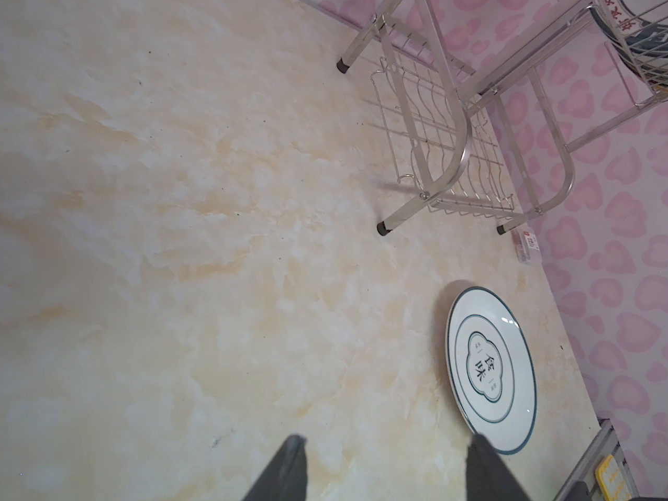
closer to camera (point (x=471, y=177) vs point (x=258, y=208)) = point (x=258, y=208)
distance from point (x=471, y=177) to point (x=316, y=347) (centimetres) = 45
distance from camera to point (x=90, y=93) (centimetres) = 30
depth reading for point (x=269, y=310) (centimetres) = 32
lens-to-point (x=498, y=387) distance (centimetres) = 46
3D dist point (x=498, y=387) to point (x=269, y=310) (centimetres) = 34
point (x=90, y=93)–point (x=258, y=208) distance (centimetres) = 14
